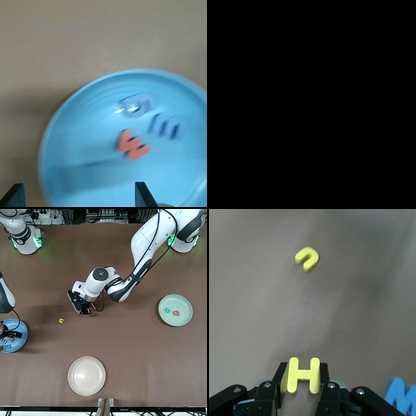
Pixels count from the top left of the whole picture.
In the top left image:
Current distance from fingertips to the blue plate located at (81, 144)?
Estimated at 2.1 inches.
